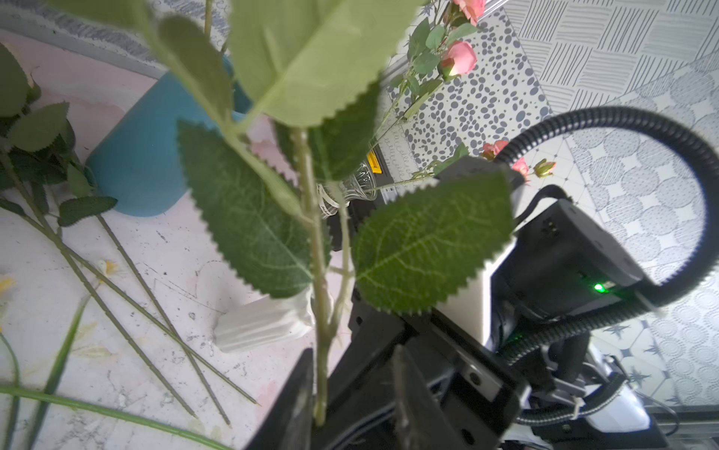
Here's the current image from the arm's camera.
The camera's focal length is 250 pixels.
How far in the gripper's pointing direction does the blue vase at column 148, row 156 lie beyond the fingertips? No need to be exact. 19 centimetres
Is the stem at column 321, row 370 less than 2.8 centimetres away from the gripper tips or not? yes
With respect to the gripper, is the blue vase at column 148, row 156 located on the left or on the right? left
In this wrist-cam shot, should you move up or down to point straight at the blue vase at column 148, row 156? up
